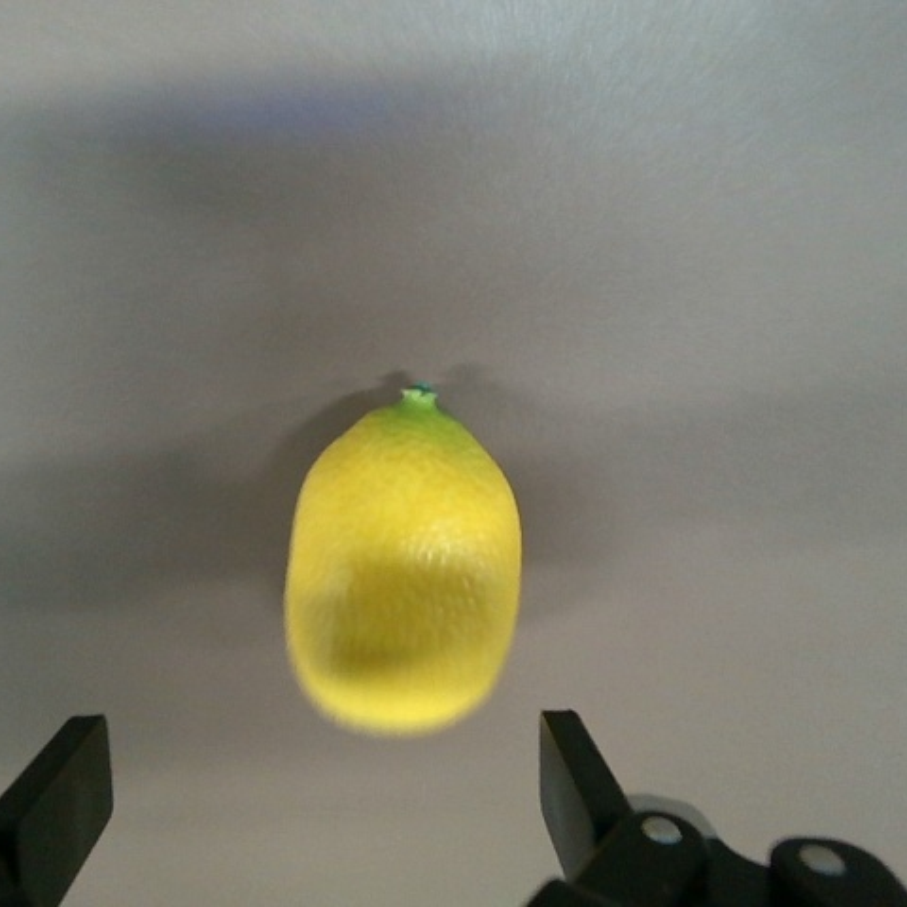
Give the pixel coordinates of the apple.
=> This photo doesn't show any apple.
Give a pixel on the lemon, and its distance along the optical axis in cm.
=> <401, 565>, 16.4 centimeters
